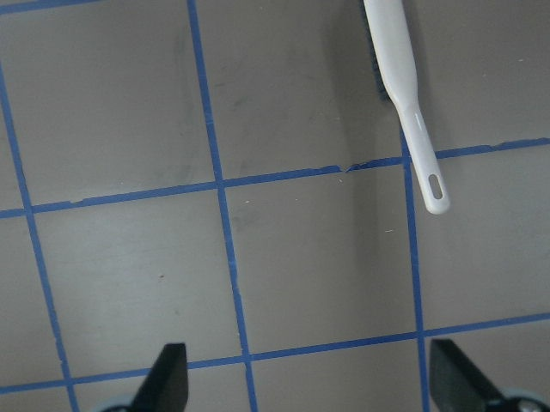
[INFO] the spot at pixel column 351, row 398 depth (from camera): 55.6 centimetres
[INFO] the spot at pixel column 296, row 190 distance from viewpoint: 50.9 centimetres
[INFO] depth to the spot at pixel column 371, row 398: 55.7 centimetres
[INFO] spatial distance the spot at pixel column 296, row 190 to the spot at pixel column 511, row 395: 42.5 centimetres
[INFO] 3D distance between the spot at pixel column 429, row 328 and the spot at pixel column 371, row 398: 12.9 centimetres
